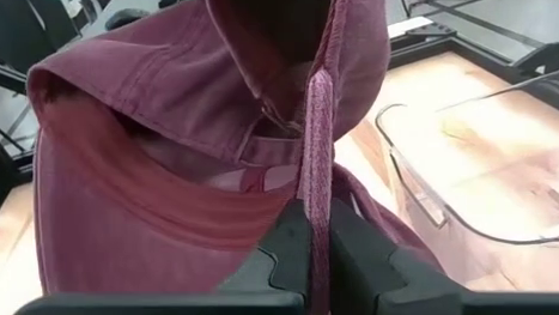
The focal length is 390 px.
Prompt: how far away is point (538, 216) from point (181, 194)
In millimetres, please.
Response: Looks like 314 mm.

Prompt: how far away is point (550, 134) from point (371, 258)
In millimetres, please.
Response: Looks like 438 mm.

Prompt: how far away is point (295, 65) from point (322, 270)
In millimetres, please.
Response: Looks like 99 mm.

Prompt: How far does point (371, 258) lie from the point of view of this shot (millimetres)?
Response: Depth: 70 mm.

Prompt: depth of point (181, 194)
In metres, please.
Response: Looks like 0.173 m.

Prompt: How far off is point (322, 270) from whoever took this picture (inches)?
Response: That's 3.5 in.

